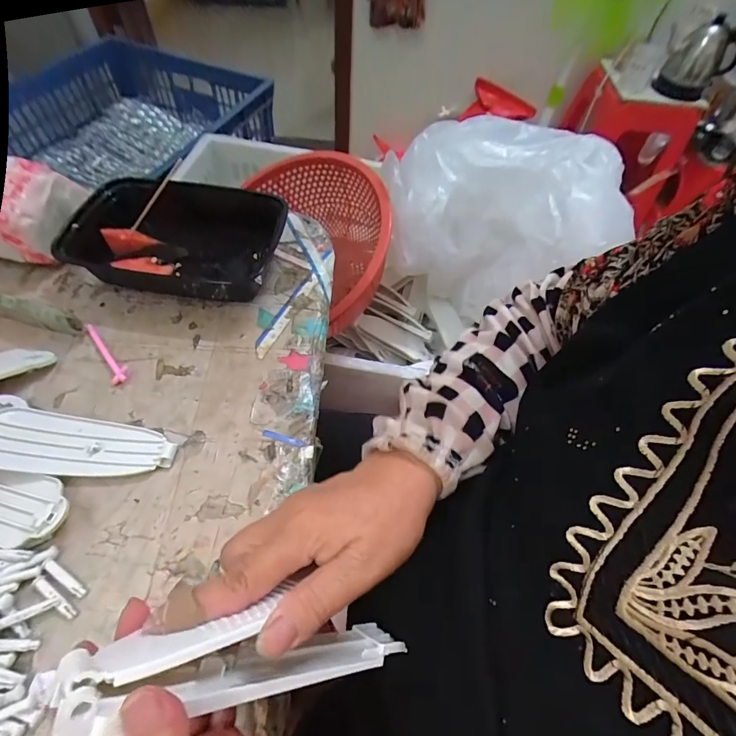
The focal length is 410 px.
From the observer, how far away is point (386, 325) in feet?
2.636

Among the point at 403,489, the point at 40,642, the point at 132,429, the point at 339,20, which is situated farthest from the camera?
the point at 339,20

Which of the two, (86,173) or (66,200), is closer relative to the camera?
(66,200)

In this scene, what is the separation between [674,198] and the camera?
1.744 meters

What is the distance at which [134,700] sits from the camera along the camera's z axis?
15.2 centimetres

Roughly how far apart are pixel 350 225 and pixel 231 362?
0.580 metres

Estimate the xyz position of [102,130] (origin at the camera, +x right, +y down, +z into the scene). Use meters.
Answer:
(-0.994, -0.886, 1.521)

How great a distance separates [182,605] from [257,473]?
15.3 cm

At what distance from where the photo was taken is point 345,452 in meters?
0.501

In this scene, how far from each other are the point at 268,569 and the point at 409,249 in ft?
1.874

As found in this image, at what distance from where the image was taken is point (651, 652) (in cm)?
13.7

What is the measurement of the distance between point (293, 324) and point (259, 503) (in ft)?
0.600

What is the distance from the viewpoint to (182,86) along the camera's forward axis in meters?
1.552

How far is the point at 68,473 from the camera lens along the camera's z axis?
0.326 metres

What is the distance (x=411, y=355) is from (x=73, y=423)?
1.858ft

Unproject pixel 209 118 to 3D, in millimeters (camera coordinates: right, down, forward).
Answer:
(-588, -928, 1512)

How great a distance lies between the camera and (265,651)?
0.183 meters

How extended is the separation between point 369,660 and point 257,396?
227 millimetres

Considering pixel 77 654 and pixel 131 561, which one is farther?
pixel 131 561

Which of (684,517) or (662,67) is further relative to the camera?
(662,67)

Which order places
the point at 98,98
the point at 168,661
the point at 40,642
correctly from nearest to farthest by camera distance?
1. the point at 168,661
2. the point at 40,642
3. the point at 98,98

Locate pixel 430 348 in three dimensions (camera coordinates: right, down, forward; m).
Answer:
(0.135, -0.041, 0.873)

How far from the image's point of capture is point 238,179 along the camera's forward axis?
3.791 ft
